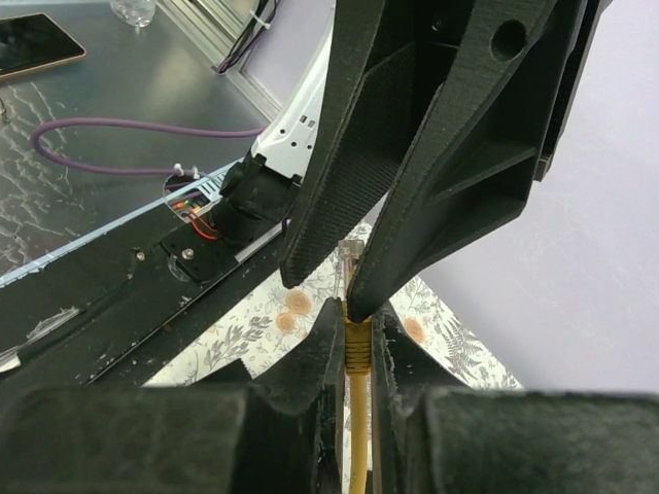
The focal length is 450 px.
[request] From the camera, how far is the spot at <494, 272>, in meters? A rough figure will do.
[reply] Roughly 0.80 meters.
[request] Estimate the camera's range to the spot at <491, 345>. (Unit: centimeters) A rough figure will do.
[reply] Roughly 88 centimeters.
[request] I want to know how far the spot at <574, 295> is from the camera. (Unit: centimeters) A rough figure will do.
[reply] Roughly 75 centimeters.
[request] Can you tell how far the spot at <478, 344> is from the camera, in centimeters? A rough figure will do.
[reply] Roughly 81 centimeters.
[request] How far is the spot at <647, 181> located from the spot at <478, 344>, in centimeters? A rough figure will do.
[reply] Roughly 39 centimeters.
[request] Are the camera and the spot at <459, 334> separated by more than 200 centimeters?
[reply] No.
